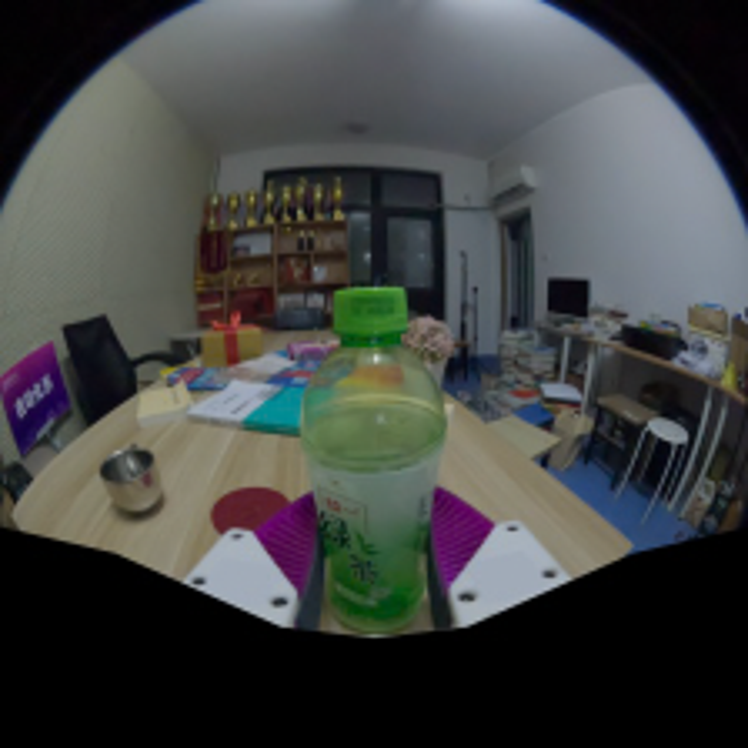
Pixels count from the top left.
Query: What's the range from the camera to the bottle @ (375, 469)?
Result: 8.7 cm.
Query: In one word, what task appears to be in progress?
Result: Grasping
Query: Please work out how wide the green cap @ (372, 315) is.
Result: 2.4 cm.
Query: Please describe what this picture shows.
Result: A gripper holds a green-capped plastic bottle over a wooden table bearing a metal cup, a round red mat and various papers, in a room with shelves of gold trophies.
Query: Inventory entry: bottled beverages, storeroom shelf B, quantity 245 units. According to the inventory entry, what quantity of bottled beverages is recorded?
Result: 245 units
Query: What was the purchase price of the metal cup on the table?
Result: The photo cannot show that.
